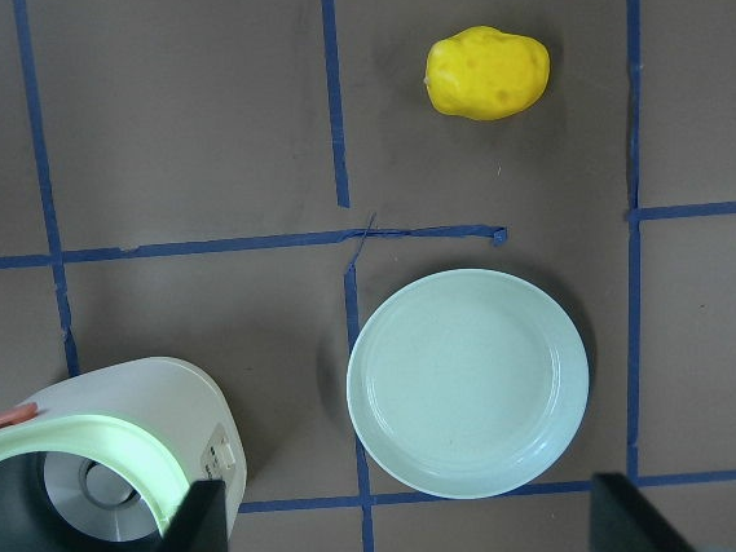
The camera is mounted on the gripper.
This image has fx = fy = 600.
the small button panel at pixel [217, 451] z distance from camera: 43 cm.
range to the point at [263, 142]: 48 cm.
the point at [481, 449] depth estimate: 52 cm.
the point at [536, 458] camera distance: 51 cm.
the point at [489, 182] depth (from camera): 49 cm.
